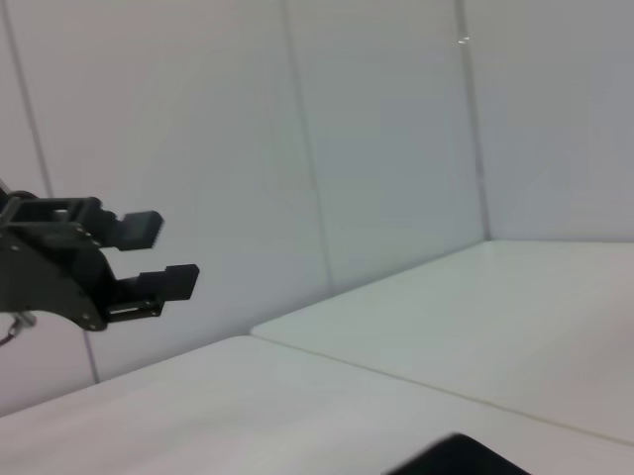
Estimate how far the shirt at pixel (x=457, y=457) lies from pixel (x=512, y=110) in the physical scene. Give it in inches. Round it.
31

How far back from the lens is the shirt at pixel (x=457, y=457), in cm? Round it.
43

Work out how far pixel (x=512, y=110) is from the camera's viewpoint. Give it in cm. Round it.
107

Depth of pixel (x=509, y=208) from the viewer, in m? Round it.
1.13

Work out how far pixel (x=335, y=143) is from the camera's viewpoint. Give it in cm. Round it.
95

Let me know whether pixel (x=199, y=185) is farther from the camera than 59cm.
yes

